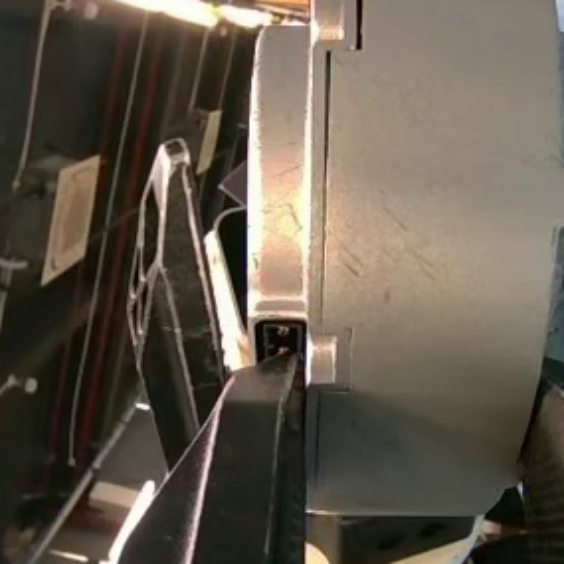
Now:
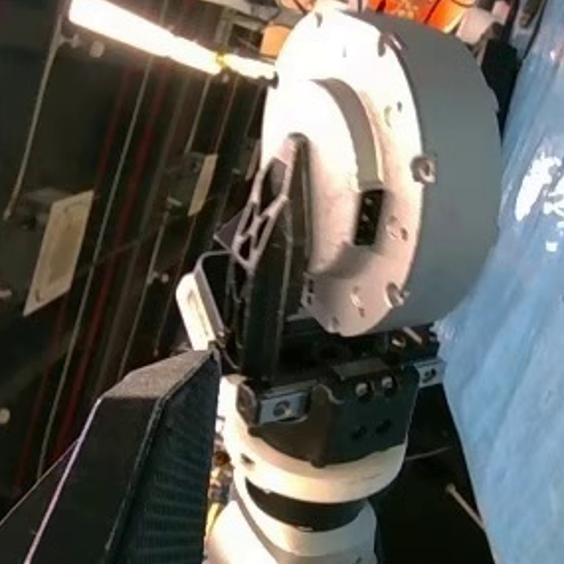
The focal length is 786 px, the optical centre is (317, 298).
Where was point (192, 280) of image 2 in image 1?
moved
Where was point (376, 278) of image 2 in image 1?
moved
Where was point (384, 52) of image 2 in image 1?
moved
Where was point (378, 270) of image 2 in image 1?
moved
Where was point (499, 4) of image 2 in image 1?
out of view
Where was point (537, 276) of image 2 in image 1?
hidden
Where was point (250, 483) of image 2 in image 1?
hidden
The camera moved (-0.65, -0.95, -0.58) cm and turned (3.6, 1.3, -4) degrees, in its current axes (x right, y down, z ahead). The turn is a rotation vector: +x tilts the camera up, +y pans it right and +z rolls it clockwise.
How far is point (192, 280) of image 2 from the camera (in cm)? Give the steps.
In image 1: it moved, so can't triangulate
Depth by eye ~ 28.3 cm
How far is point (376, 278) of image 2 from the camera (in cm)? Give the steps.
In image 1: it moved, so can't triangulate
Depth by eye ~ 19.2 cm
